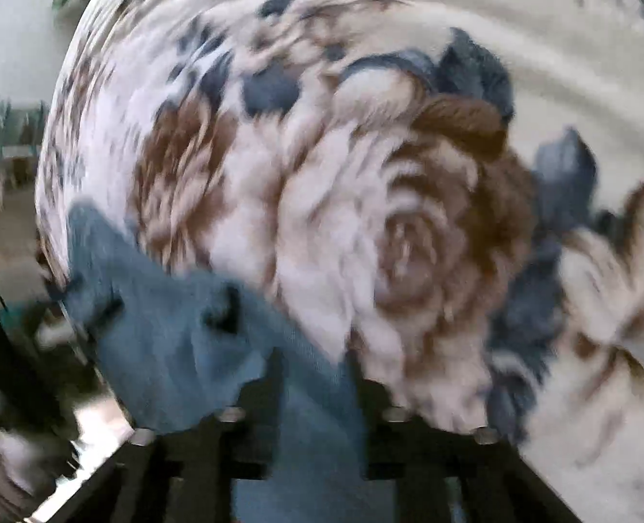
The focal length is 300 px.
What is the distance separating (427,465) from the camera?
0.180 feet

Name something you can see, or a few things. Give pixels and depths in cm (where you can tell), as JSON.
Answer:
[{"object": "spread", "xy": [411, 223], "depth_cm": 7.5}, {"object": "jeans", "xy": [160, 320]}]

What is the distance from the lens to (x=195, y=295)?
122mm

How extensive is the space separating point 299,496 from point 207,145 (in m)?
0.153

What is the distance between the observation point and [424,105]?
0.068 meters

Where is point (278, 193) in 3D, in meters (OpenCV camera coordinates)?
(-0.013, -0.021, 0.092)

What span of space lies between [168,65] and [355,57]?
96 mm

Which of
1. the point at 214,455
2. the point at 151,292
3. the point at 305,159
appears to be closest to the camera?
the point at 214,455

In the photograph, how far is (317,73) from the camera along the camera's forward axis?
7.8 centimetres

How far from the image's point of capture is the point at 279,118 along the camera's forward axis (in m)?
0.086

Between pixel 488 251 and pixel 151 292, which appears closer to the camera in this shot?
pixel 488 251

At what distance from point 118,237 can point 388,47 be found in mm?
170

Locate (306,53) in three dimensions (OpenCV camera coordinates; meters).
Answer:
(-0.004, -0.066, 0.079)

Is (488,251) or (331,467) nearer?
(488,251)

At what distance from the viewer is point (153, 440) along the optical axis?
0.193 ft

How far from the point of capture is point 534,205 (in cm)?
5.9

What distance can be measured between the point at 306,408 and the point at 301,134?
92 mm

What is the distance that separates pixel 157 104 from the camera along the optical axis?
114 mm
